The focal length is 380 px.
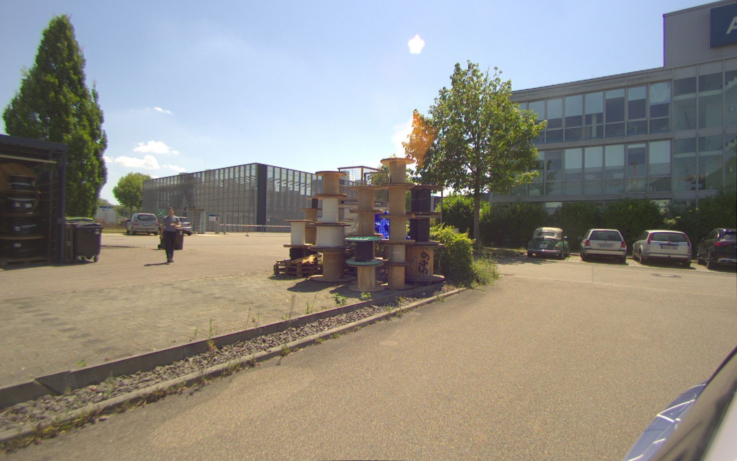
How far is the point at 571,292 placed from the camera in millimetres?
8878

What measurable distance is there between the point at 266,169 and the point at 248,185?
3.26 m

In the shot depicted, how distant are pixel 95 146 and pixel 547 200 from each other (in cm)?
2686

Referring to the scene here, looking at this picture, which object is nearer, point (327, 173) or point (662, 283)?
point (327, 173)

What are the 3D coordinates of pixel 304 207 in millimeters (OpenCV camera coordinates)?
(-1818, -552, 11631)

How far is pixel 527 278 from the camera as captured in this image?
10.7 m

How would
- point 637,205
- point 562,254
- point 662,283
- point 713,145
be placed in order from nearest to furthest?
1. point 662,283
2. point 562,254
3. point 637,205
4. point 713,145

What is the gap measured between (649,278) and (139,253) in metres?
17.6

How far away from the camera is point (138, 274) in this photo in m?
9.48

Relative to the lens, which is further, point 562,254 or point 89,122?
point 562,254

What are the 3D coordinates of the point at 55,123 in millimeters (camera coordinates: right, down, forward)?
(-12141, -3907, 15037)

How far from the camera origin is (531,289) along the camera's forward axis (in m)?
9.13

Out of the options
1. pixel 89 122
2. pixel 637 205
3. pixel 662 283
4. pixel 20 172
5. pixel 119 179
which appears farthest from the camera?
pixel 119 179

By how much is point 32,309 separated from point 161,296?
1.79 meters

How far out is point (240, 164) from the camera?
174ft

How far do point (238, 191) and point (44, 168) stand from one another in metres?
40.8

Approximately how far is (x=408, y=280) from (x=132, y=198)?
84454mm

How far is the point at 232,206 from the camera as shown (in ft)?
176

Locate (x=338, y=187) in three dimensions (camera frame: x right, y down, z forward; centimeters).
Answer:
(-62, -93, 950)

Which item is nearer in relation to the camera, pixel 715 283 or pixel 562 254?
pixel 715 283

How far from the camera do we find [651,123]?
24.2 m

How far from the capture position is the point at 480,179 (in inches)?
782

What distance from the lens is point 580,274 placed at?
1209 cm
